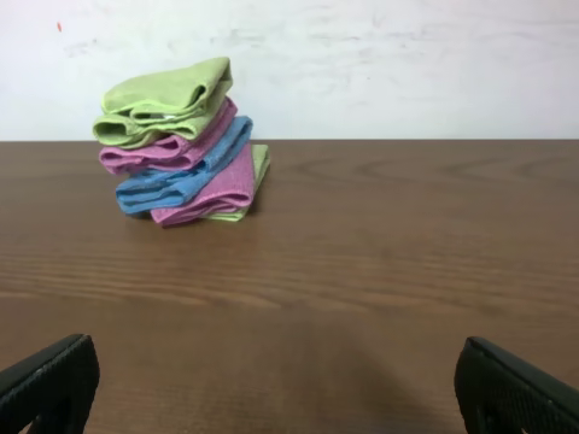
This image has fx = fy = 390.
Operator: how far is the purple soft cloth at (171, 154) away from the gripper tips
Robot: 324 millimeters
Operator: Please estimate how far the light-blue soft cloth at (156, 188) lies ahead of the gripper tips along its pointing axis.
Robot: 306 millimeters
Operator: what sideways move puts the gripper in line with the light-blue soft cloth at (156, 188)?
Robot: left 120 millimeters
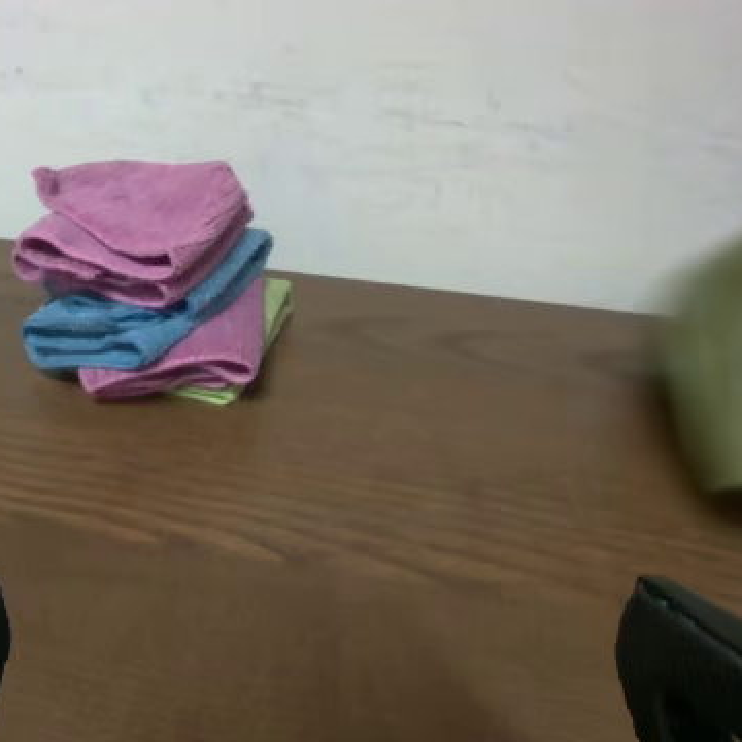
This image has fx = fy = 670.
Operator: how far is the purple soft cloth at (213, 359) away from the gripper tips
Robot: 321 millimeters
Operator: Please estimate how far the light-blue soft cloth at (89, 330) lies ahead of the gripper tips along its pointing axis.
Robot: 304 millimeters
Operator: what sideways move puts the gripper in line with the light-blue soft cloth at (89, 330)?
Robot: left 132 millimeters
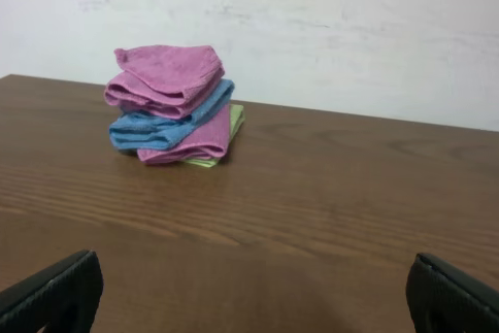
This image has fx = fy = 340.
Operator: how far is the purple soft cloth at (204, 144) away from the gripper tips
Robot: 321 millimeters
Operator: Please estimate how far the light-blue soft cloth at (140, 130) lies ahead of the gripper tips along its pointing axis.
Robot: 304 millimeters
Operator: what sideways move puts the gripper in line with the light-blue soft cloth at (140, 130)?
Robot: left 134 millimeters
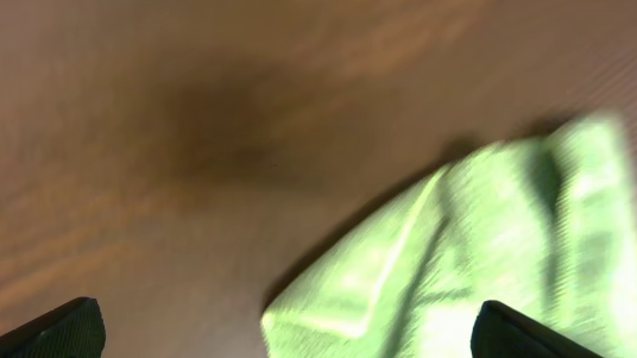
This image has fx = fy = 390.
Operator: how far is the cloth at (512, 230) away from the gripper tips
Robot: 162 millimeters
